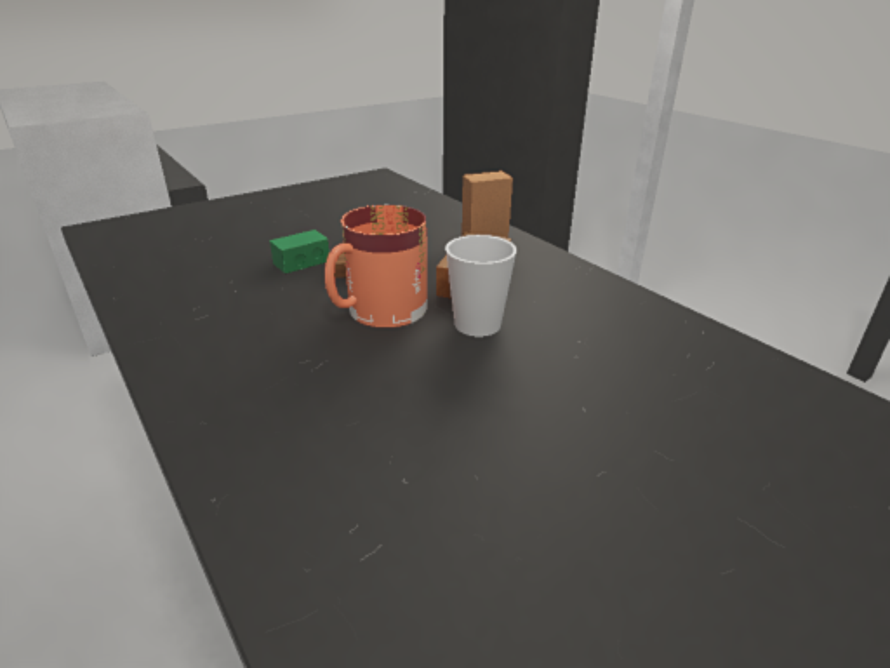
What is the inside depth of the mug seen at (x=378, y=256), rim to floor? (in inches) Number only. 4.2
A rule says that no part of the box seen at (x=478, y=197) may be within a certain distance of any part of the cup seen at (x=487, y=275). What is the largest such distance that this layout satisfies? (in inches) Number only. 6.9
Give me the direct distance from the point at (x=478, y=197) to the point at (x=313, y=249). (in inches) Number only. 9.4
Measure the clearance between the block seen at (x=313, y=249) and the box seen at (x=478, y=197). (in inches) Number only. 7.9
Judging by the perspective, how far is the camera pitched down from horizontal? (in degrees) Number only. 32
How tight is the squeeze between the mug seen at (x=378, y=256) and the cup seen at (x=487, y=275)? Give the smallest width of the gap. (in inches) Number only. 1.1
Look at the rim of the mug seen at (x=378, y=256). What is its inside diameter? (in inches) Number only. 3.6
